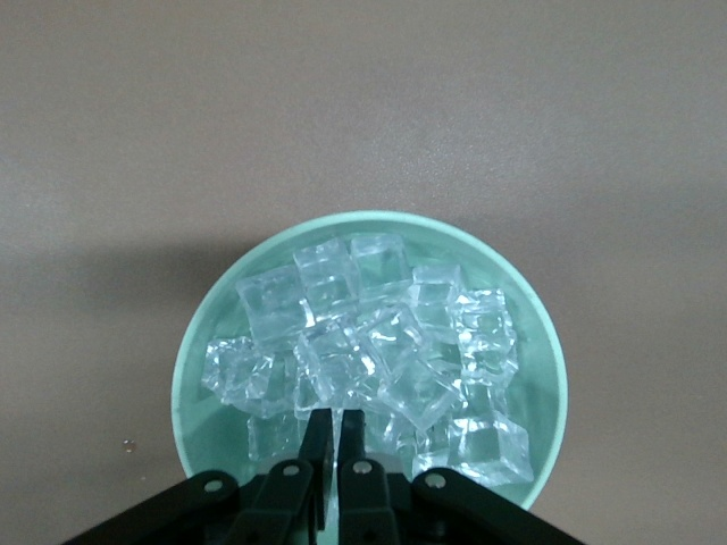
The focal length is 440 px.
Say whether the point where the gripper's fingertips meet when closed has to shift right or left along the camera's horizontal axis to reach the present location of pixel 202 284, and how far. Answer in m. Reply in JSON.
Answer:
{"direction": "left", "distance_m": 0.062}

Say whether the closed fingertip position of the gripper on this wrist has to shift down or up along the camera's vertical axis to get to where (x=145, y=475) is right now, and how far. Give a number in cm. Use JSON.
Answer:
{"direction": "down", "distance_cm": 3.6}

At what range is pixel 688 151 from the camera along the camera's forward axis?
0.641ft

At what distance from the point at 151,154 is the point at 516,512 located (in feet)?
0.61

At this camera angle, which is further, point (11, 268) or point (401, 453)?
point (11, 268)

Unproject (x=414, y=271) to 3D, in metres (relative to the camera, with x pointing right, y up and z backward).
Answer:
(0.018, 0.001, -0.164)

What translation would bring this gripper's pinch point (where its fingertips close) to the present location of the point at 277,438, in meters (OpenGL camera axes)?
(-0.024, -0.005, -0.010)

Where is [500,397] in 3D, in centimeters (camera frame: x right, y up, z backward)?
(5.1, -4.7, -16.8)

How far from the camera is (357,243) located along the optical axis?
0.16m

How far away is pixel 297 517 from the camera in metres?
0.10

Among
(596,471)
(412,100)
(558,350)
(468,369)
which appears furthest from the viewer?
(596,471)

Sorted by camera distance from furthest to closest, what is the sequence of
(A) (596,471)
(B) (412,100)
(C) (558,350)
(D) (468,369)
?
(A) (596,471), (B) (412,100), (D) (468,369), (C) (558,350)

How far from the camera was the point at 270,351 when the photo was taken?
0.17 metres

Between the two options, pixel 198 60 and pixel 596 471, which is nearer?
pixel 198 60

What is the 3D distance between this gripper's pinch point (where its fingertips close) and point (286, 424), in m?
0.02

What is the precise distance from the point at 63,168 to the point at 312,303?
4.99 inches

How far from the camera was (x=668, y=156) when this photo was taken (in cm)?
19.5

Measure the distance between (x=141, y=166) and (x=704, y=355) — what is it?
27.4cm

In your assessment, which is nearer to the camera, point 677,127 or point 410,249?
point 410,249

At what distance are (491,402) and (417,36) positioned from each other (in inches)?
6.03

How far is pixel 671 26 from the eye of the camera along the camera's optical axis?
18.8 cm

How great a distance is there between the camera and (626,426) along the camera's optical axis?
0.21 meters

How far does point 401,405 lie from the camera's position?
0.17 meters

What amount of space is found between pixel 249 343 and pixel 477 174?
12.0 cm

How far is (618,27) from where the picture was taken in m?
0.19

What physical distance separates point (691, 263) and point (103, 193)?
267mm

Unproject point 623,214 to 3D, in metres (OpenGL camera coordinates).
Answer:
(0.117, 0.027, -0.198)
